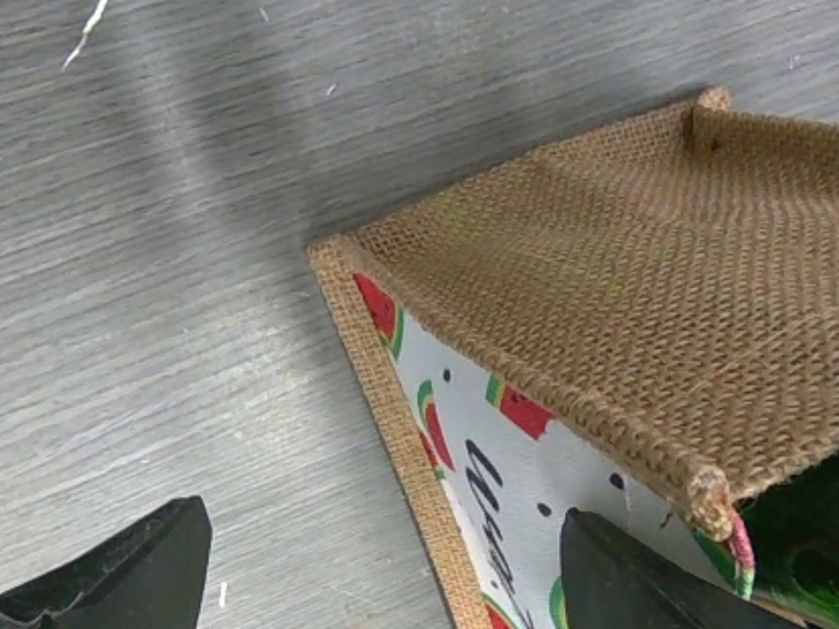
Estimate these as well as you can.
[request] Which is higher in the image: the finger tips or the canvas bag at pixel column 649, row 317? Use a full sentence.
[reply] The canvas bag at pixel column 649, row 317 is higher in the image.
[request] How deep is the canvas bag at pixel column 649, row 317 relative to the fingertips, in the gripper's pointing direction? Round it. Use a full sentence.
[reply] Along the gripper's pointing direction, the canvas bag lies ahead of the fingertips by 3 cm.
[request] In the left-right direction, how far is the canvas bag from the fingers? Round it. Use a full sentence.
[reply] The lateral move that lines the hand up with the canvas bag is 5 cm to the right.
